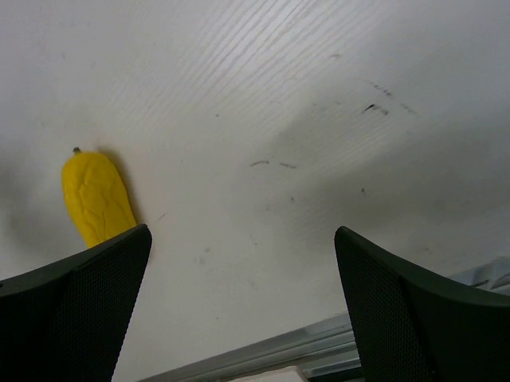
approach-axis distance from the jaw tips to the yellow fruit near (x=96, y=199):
3.3 in.
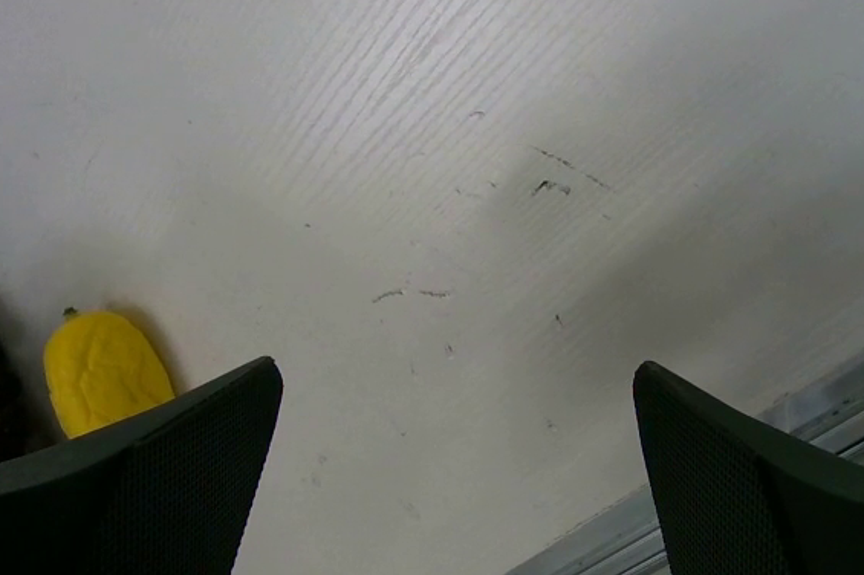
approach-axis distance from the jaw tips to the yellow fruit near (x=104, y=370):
2.8 in.
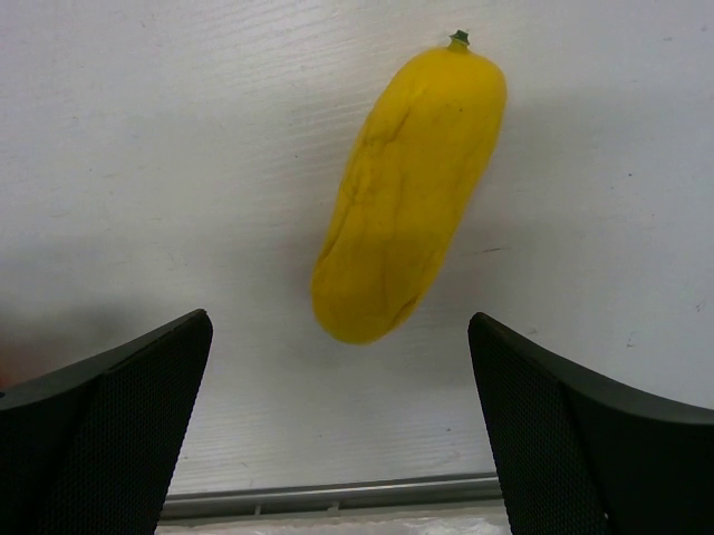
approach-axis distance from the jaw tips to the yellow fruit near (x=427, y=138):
1.5 in.
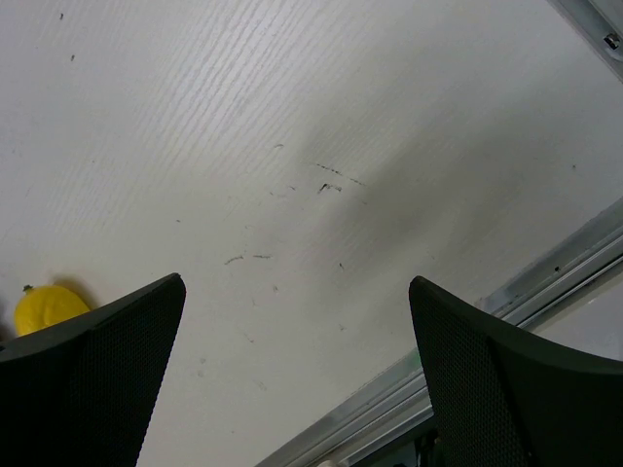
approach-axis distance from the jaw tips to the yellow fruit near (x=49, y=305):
2.2 in.
